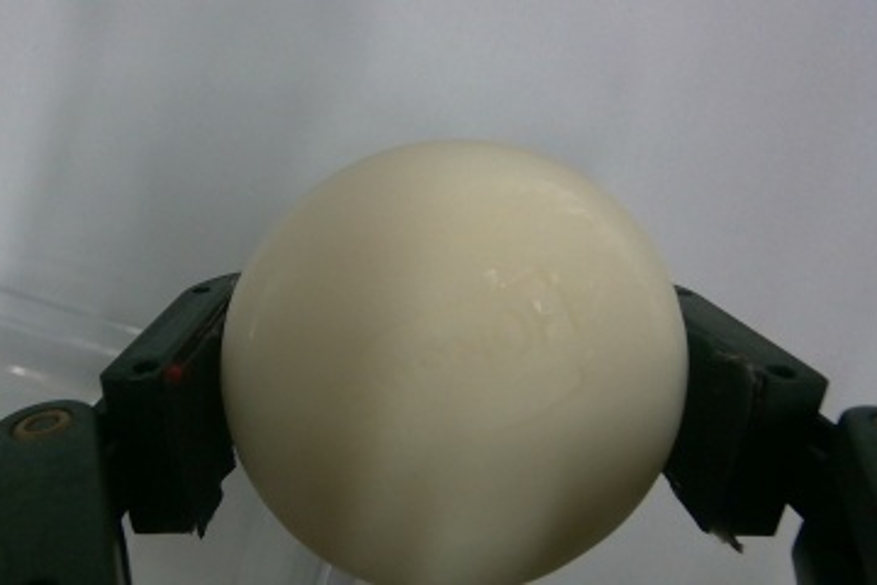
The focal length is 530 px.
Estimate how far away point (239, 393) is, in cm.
7.4
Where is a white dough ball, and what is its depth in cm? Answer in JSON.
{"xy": [454, 340], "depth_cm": 6.6}
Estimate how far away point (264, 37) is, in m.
0.129
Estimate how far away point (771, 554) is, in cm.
14.5
